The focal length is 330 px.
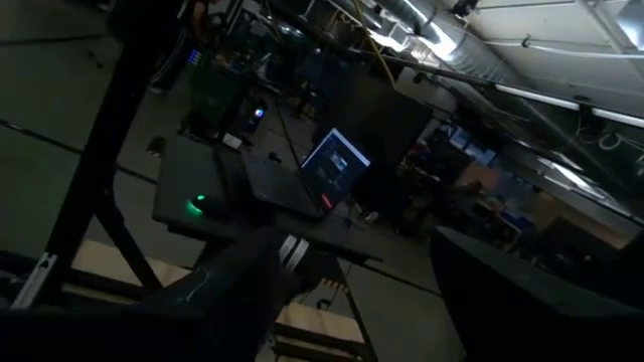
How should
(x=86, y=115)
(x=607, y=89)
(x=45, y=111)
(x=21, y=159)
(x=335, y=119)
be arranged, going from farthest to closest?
(x=607, y=89) > (x=86, y=115) > (x=45, y=111) > (x=21, y=159) > (x=335, y=119)

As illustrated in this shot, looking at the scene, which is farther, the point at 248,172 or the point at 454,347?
the point at 454,347

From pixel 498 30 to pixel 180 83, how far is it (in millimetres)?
4014

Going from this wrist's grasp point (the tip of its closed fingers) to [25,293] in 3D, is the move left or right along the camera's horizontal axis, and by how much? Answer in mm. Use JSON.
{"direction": "left", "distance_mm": 466}

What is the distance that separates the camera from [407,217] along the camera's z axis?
4904 mm

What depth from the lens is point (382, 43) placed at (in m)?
5.07

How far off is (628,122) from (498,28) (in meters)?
2.06

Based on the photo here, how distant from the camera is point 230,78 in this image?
11.668ft

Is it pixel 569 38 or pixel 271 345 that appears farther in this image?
pixel 569 38

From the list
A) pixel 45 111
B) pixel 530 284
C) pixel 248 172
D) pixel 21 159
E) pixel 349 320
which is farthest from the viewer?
pixel 45 111

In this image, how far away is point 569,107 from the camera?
2914 millimetres

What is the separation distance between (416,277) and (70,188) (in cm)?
377.0

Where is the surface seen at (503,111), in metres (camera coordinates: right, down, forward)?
(2.693, -1.069, 4.897)

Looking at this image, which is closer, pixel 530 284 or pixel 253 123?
pixel 530 284

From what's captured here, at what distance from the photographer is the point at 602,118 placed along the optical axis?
273.2cm

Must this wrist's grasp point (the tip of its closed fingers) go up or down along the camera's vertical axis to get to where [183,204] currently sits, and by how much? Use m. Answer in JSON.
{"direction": "down", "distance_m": 0.045}

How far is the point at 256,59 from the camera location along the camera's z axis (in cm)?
395.3

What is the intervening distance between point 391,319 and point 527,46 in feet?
11.57

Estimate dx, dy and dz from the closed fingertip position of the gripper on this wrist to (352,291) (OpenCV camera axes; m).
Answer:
(0.230, 0.915, 2.693)

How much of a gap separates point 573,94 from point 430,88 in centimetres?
184.1

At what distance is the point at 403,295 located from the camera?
3.23 meters

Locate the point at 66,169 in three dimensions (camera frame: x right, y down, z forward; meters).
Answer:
(-1.777, -0.088, 2.235)

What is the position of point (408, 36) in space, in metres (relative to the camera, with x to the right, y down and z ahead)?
(1.271, -2.218, 4.969)

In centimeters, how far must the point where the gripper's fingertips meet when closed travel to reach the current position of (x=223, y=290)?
5.4

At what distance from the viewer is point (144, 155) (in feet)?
9.32

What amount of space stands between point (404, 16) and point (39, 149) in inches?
169.93

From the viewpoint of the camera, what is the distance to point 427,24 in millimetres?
4373
